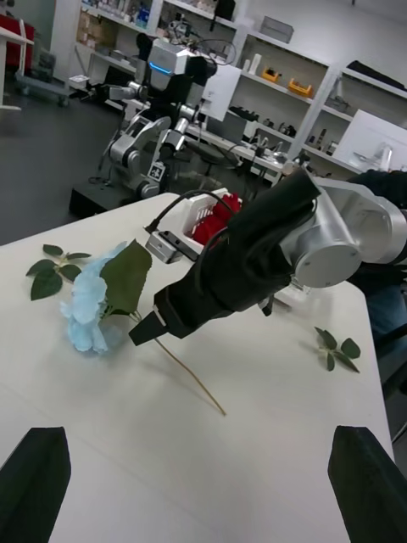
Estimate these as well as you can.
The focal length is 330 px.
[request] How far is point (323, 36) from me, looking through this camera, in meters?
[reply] Approx. 4.805 meters.
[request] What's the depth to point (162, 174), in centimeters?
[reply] Approx. 200.3 centimeters.
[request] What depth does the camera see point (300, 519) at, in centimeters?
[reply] Approx. 37.0 centimeters.
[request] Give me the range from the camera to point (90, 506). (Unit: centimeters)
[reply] Approx. 30.8 centimeters.
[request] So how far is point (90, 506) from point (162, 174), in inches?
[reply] Approx. 74.1 inches.
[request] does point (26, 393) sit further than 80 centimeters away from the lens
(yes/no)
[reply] No.
